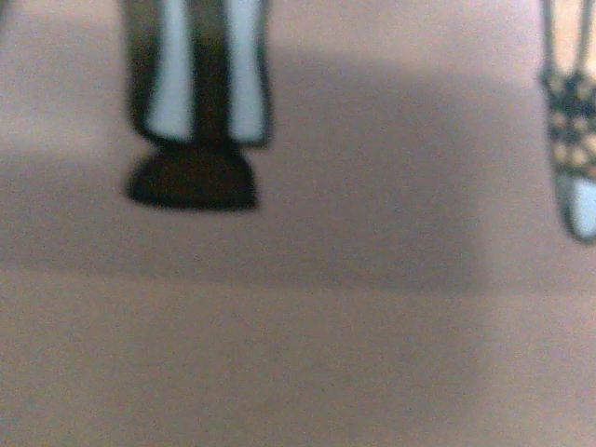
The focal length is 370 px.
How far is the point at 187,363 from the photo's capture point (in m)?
0.06

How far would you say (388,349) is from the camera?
70mm

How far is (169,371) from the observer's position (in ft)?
0.21

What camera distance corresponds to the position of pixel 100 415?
2.34 inches

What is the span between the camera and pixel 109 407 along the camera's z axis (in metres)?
0.06

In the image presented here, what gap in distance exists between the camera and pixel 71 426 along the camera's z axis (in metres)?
0.06
